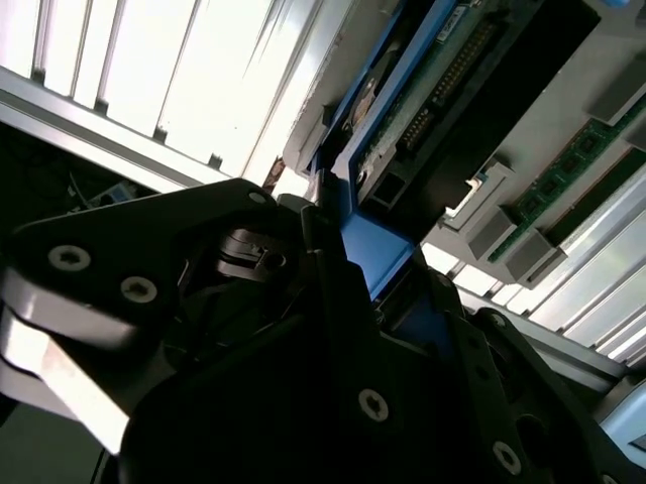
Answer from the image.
the spot at pixel column 393, row 300 or the spot at pixel column 143, row 317 in front: The spot at pixel column 143, row 317.
the spot at pixel column 501, row 457 depth from viewpoint: 0.067 metres.
the spot at pixel column 464, row 209 vs the spot at pixel column 137, row 382 nearer: The spot at pixel column 137, row 382.
